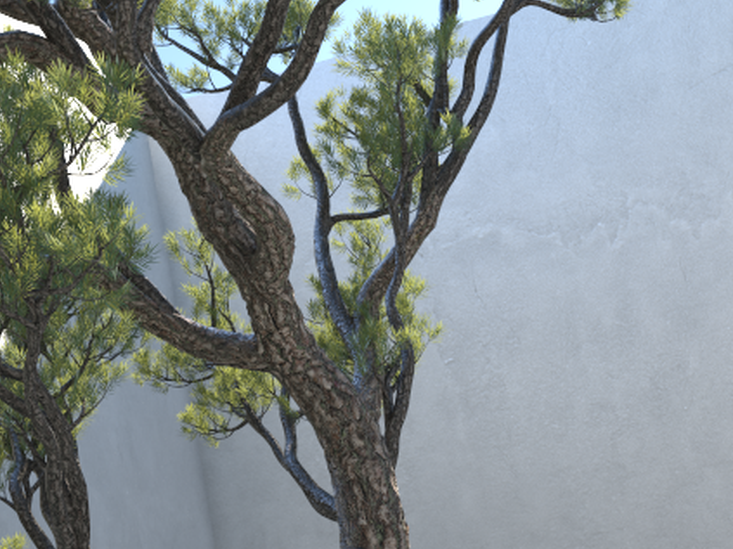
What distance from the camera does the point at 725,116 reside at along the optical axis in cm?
554

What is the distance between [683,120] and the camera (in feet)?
18.3

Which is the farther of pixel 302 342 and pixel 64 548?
pixel 302 342

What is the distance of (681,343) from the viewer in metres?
5.52

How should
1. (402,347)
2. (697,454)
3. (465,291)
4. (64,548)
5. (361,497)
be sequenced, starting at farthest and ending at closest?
(465,291) → (697,454) → (402,347) → (361,497) → (64,548)

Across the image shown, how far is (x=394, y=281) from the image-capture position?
3126 millimetres

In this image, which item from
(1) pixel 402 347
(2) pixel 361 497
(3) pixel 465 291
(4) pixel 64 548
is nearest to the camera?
(4) pixel 64 548

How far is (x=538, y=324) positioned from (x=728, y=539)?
1.05 meters

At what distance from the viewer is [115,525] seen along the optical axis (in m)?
5.40

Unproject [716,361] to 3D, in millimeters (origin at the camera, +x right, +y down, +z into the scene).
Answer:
(1258, 311, 5470)

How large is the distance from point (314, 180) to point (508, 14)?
21.8 inches

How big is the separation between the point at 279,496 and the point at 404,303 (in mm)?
2944

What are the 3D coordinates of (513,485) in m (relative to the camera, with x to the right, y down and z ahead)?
(0.55, 0.79, 5.68)

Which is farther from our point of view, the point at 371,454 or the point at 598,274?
the point at 598,274

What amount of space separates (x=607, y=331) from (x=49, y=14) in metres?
3.44

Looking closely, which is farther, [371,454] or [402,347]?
[402,347]

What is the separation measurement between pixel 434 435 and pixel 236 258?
3.11 m

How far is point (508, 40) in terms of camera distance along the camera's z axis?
585cm

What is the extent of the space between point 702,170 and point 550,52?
73 cm

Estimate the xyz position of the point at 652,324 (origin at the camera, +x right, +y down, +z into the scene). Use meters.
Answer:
(1.04, 0.18, 5.56)

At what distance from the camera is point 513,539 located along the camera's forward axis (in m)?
5.66

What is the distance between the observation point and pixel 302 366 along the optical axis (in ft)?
9.48

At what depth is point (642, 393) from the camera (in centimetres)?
555
